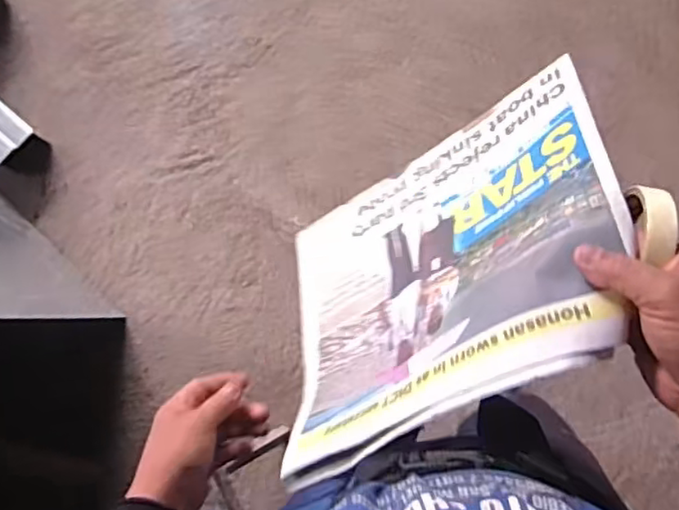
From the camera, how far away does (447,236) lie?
53.2cm

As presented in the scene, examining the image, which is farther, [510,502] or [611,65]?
[611,65]

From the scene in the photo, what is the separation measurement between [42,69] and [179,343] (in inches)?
29.71

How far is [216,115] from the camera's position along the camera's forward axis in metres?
1.53

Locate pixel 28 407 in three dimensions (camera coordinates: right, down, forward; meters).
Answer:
(-0.563, 0.277, 1.190)

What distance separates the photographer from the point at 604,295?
0.39m

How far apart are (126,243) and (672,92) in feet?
4.17

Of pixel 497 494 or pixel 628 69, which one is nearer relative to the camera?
pixel 497 494

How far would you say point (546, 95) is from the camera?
20.20 inches

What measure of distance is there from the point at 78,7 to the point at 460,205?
144.1 centimetres

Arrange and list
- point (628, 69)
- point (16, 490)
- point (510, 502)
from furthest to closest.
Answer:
point (628, 69), point (16, 490), point (510, 502)

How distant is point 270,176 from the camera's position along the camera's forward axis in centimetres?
147.7

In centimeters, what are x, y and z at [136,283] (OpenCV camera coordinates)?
(-45.6, 6.6, 147.6)

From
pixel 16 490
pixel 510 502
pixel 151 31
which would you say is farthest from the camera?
pixel 151 31

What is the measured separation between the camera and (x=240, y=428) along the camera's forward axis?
2.010 feet

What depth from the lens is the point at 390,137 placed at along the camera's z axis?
1.43 meters

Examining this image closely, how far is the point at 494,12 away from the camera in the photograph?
58.94 inches

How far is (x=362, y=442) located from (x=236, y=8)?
136.1 centimetres

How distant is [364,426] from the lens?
0.47m

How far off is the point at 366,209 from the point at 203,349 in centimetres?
90.1

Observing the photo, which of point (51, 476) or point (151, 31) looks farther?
point (151, 31)

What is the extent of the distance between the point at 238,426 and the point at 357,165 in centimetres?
91.4

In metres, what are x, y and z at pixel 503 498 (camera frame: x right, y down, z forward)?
(0.088, 0.131, 0.335)
